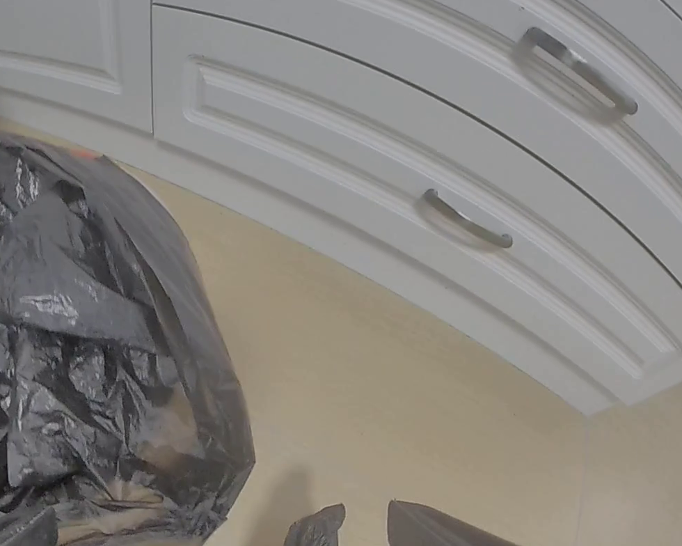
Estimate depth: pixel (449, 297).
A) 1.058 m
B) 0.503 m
B
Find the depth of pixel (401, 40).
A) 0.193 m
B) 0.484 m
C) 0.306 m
C
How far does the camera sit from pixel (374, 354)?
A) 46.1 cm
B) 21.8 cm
A
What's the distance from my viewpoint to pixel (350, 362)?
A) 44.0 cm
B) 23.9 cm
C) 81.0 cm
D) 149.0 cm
A
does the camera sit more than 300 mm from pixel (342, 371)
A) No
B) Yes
B
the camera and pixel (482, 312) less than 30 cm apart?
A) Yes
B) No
B
